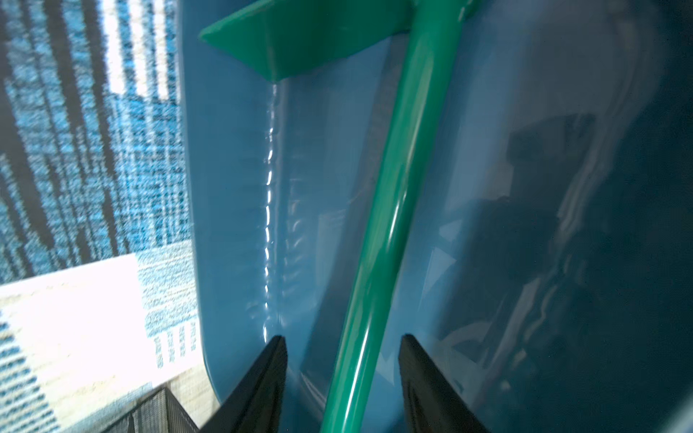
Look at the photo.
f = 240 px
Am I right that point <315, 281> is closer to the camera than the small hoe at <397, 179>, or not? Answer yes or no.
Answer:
no
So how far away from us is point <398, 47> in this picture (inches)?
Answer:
~5.5 in
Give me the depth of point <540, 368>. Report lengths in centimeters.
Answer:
~12.3 cm
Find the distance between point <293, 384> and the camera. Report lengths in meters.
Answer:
~0.265 m
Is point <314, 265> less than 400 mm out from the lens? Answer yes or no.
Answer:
yes
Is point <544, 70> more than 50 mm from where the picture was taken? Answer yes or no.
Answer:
yes
